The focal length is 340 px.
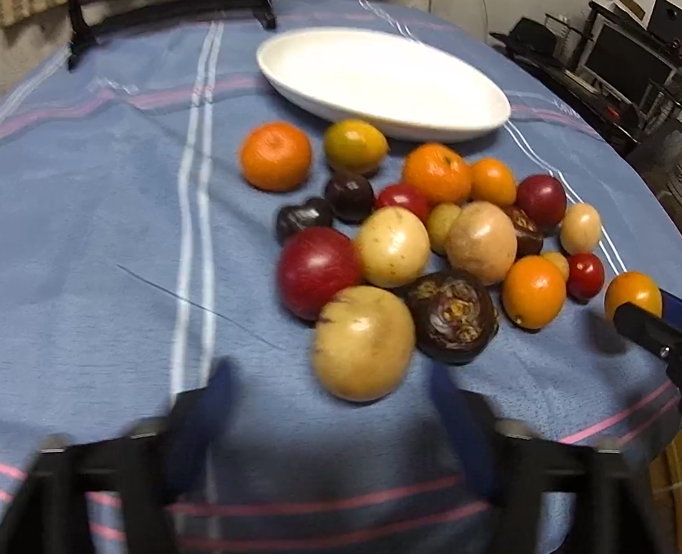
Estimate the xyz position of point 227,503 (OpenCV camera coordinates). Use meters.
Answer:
(-0.040, 0.081, 0.097)

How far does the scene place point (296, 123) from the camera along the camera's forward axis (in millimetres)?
253

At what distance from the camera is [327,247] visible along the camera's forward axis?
140 millimetres

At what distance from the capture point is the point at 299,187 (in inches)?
8.21

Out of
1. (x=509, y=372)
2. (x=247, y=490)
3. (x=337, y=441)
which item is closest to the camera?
(x=247, y=490)

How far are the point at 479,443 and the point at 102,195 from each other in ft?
0.805

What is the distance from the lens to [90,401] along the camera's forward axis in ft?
0.368

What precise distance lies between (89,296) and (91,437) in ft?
0.243

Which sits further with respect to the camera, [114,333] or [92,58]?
[92,58]

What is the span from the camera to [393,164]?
0.779 feet

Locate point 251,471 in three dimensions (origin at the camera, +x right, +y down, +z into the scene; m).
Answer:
(-0.033, 0.073, 0.109)

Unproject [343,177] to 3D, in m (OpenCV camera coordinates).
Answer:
(0.002, -0.056, 0.186)

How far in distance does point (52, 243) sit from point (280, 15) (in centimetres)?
56.8

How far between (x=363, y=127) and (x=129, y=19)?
531mm

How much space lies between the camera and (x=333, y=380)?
0.118 m

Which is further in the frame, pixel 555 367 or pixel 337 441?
pixel 555 367

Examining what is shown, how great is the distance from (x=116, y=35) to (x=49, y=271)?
54.7 centimetres

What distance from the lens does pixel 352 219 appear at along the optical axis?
0.631 feet

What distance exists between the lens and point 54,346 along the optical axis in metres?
0.122

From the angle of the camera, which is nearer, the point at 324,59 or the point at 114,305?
the point at 114,305

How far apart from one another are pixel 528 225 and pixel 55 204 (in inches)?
12.76

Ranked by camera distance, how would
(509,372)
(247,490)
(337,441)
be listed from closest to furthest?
(247,490)
(337,441)
(509,372)

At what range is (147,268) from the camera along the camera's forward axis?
159mm
